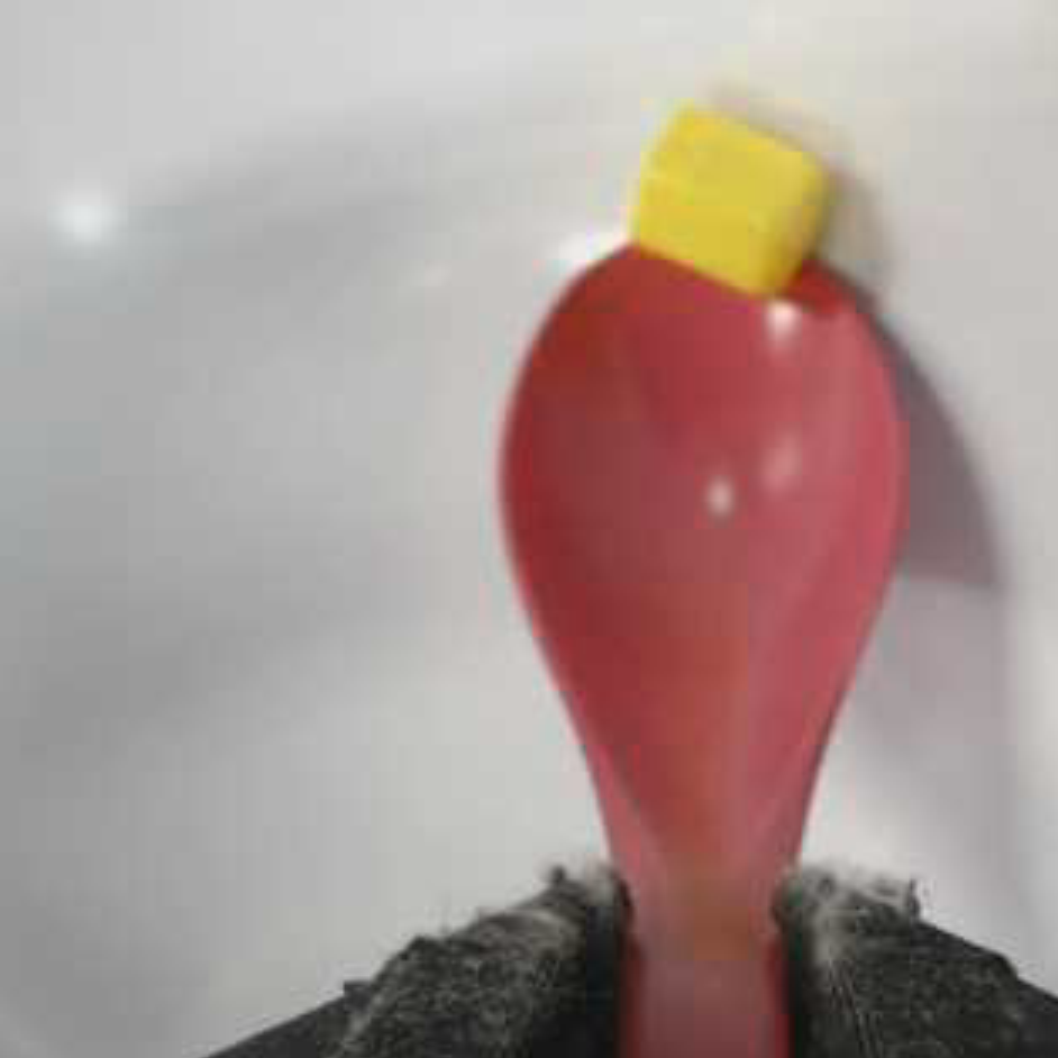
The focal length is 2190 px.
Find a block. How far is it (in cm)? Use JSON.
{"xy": [732, 193], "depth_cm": 20.0}
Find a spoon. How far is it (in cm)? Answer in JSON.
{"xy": [705, 564], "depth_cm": 17.6}
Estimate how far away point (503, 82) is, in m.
0.218
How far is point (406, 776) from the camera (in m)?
0.229
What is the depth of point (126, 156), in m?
0.214
